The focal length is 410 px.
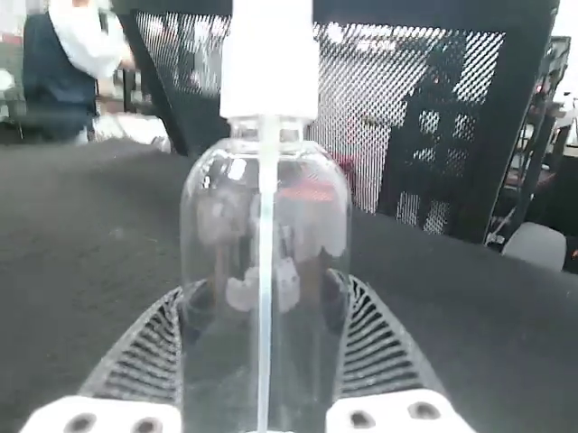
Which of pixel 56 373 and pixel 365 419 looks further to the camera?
pixel 56 373

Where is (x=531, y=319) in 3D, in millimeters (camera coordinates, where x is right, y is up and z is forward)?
(140, -61, 233)

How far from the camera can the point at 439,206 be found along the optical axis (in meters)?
0.364

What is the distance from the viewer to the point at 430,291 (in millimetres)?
251

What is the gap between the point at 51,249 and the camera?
0.262 meters

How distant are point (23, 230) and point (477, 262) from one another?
31.6 cm

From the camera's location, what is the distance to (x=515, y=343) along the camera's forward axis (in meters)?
0.213

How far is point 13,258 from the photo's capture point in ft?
0.821

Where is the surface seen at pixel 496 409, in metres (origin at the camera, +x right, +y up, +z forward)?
(0.089, -0.083, 0.173)

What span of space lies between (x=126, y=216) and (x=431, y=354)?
23.3 centimetres

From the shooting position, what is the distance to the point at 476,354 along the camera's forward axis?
0.203m

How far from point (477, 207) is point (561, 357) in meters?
0.161

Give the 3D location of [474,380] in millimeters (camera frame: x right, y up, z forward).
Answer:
(87, -77, 187)

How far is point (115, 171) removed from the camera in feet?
1.349

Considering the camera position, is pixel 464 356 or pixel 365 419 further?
pixel 464 356

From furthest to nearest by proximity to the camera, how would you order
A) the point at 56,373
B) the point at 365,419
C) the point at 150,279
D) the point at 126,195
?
the point at 126,195 > the point at 150,279 > the point at 56,373 > the point at 365,419

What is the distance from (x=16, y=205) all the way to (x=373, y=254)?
27.7cm

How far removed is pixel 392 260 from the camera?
0.282 m

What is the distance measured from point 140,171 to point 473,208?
1.035ft

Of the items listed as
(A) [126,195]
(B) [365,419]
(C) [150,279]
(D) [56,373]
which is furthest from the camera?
(A) [126,195]

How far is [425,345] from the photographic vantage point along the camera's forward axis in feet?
0.675

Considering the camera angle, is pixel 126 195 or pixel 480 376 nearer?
pixel 480 376

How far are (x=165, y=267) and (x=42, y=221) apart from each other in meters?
0.116
